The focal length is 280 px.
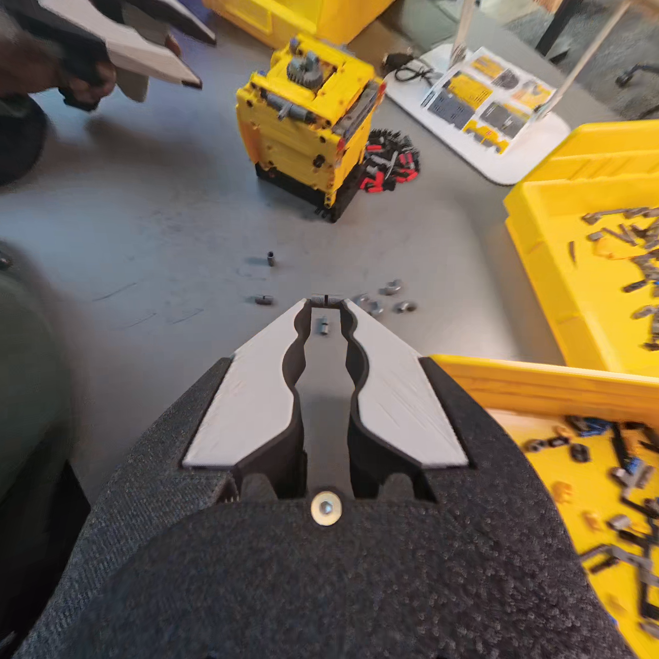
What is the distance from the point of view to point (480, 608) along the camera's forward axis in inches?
1.59

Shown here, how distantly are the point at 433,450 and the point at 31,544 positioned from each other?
0.287 m

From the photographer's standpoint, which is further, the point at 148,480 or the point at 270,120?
the point at 270,120

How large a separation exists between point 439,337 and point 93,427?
30.6 cm

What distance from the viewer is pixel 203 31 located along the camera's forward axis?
243 millimetres

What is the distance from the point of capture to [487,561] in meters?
0.045

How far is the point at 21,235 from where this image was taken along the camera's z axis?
0.857 ft

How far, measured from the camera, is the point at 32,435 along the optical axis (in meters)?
0.193

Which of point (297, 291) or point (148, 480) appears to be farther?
point (297, 291)

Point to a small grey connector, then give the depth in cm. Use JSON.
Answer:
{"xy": [325, 300], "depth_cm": 15.5}

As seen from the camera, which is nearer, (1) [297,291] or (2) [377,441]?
(2) [377,441]

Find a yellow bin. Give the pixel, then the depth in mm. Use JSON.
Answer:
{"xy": [528, 231], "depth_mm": 270}

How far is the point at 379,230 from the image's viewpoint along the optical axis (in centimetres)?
30.1

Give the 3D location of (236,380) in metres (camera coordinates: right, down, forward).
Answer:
(-0.029, 0.016, 0.085)

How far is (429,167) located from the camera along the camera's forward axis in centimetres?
33.6

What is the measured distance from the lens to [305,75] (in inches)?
8.39

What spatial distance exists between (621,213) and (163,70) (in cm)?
50.6

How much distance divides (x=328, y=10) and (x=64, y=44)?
10.34 inches

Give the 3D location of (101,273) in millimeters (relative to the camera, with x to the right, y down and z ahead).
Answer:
(-213, -53, 257)
